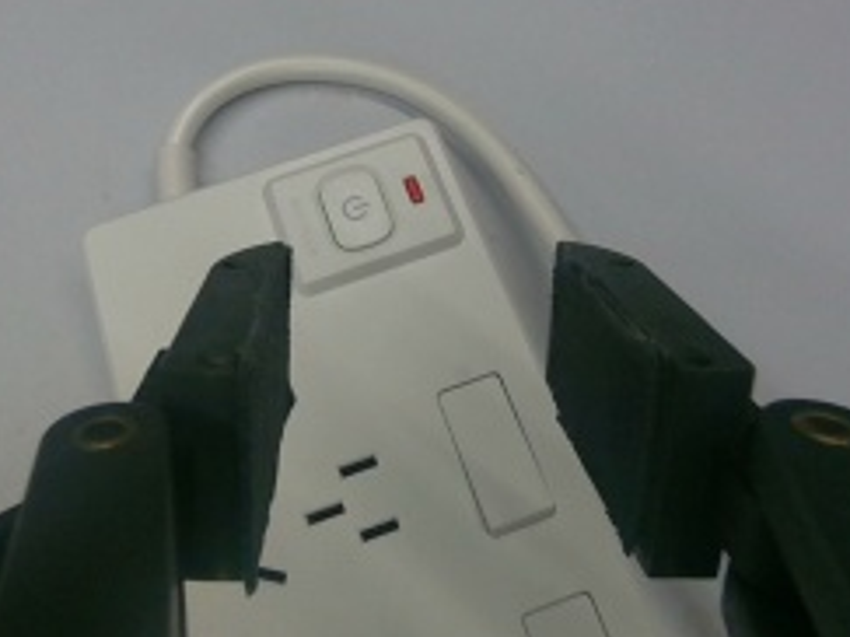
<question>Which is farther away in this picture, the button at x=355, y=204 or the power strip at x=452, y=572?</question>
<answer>button</answer>
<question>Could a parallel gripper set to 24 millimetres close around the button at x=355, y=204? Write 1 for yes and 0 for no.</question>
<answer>1</answer>
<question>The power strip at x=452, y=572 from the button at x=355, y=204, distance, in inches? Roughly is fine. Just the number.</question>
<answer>3</answer>
